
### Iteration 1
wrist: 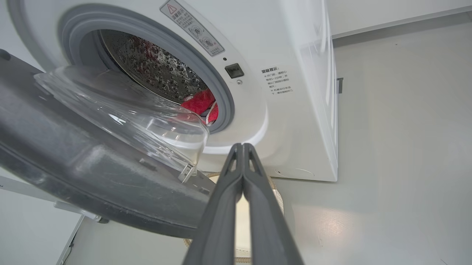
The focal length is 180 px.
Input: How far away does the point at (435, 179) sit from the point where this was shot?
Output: 17.4 inches

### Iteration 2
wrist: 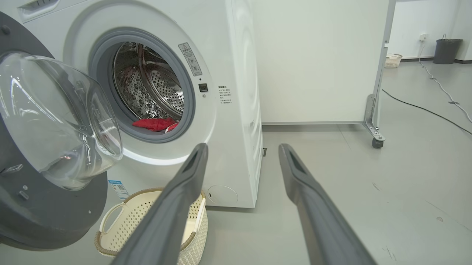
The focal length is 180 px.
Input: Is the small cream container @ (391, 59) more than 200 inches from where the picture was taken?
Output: No
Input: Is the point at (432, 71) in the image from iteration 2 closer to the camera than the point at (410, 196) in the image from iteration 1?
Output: No

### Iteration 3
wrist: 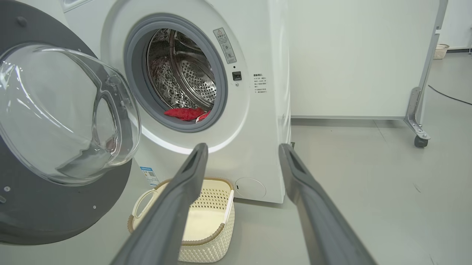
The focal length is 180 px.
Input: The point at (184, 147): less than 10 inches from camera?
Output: No
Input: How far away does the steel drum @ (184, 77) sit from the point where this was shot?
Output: 32.5 inches
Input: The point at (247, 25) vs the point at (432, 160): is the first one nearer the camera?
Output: Yes
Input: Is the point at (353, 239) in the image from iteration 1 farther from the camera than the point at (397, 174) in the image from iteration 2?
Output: No
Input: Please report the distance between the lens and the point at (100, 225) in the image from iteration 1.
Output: 36.5 inches

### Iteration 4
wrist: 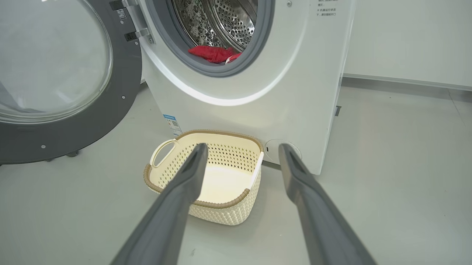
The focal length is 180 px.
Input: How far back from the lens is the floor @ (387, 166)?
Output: 22.3 inches
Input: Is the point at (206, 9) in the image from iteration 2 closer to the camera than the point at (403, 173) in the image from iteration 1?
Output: Yes
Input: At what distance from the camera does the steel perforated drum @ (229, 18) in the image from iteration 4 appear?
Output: 26.1 inches
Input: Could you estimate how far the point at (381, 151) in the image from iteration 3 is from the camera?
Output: 33.6 inches
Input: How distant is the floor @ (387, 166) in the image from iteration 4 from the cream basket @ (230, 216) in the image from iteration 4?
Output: 20.6 inches
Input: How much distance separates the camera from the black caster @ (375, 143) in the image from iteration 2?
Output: 36.8 inches
